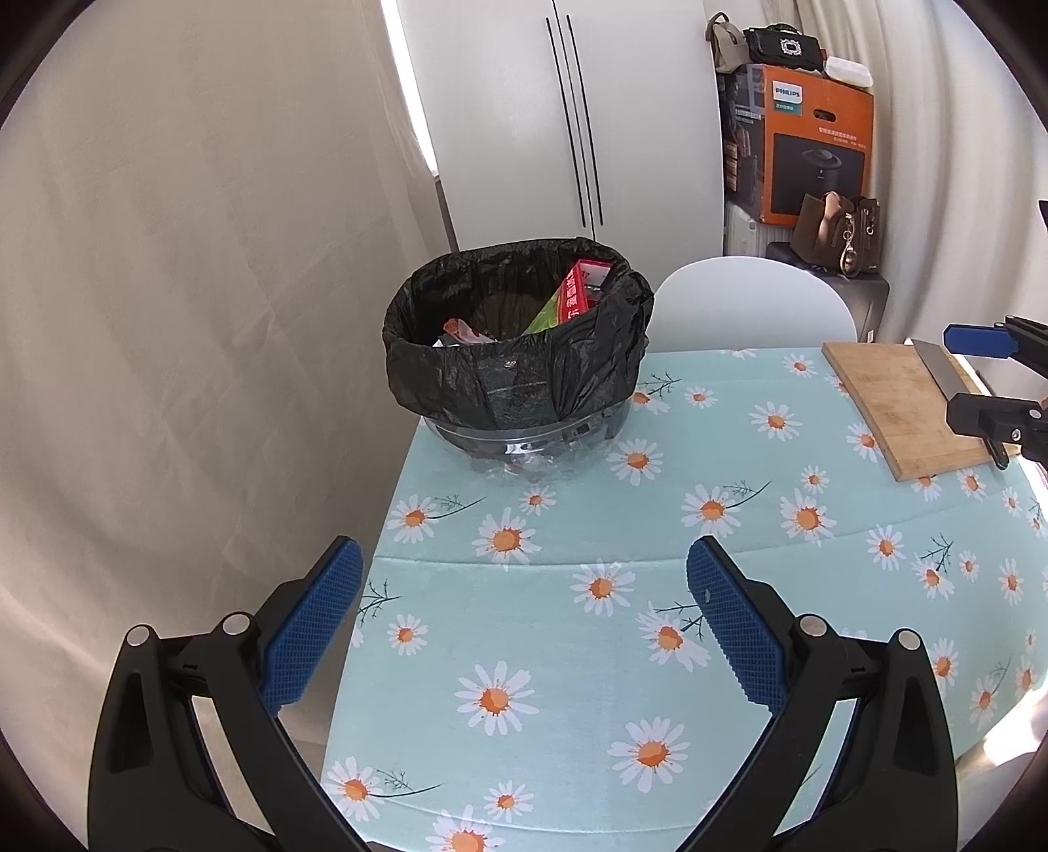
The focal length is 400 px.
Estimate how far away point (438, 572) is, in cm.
36.3
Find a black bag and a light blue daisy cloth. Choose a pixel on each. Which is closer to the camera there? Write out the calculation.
Black bag: pixel (518, 367), depth: about 28.7 cm
Light blue daisy cloth: pixel (590, 525), depth: about 37.2 cm
Comparison: 28.7 < 37.2
Closer: black bag
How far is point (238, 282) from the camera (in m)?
0.424
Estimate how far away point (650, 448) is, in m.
0.424
